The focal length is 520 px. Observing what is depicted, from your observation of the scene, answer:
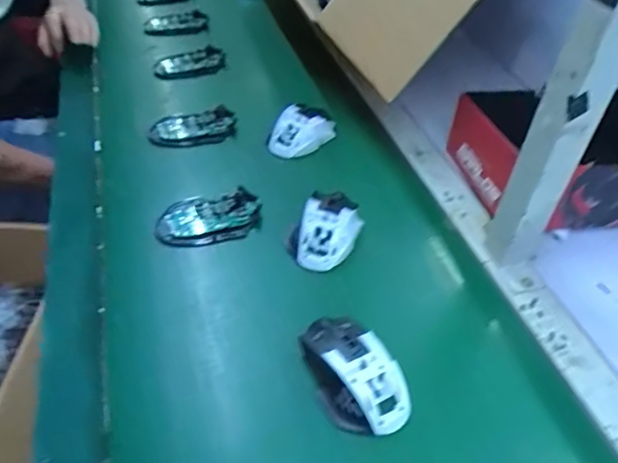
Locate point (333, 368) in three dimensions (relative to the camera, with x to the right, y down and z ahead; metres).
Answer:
(0.020, 0.116, 0.440)

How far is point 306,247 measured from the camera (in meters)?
0.567

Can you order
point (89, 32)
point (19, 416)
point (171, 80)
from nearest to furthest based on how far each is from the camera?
point (19, 416), point (171, 80), point (89, 32)

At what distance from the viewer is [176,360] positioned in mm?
481

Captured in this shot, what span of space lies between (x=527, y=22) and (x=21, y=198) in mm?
934

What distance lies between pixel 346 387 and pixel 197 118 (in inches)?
18.99

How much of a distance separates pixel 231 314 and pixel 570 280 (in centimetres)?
36.7

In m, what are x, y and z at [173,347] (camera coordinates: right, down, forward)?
(-0.127, 0.109, 0.490)

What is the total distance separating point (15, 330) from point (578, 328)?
2.607 ft

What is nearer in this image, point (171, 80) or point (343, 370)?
point (343, 370)

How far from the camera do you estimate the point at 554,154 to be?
466mm

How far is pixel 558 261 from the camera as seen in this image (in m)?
0.588

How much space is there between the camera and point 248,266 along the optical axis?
568 mm

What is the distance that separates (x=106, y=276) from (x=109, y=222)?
0.296 feet

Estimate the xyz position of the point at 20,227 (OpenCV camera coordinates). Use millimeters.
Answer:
(-458, -7, 825)

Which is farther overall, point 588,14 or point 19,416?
point 19,416

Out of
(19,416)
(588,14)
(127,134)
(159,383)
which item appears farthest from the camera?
(127,134)

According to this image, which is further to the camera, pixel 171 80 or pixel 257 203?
pixel 171 80

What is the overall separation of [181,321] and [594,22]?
17.21 inches

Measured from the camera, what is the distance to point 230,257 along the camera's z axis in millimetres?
577

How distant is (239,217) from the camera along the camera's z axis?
2.006 ft

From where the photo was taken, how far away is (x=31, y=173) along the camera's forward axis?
35.49 inches

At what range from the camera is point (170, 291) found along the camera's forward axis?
538mm
